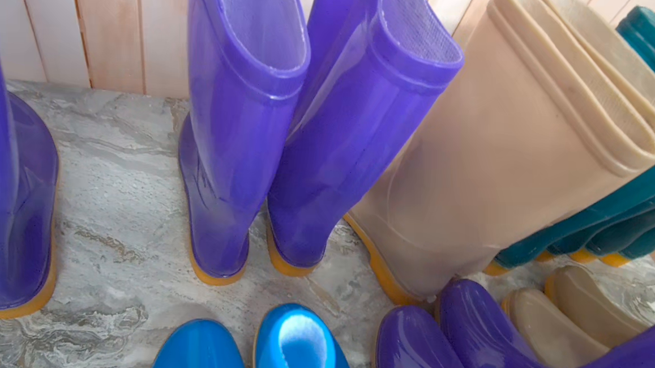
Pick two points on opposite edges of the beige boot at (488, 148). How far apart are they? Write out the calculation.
Physical size ≈ 25.4 cm
Opposite edges: (369, 250), (592, 61)
Apparent size = √((592 − 369)² + (250 − 61)²) = 292 px
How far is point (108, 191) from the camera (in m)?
0.411
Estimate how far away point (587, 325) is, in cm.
44.2
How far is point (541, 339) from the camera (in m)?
0.411
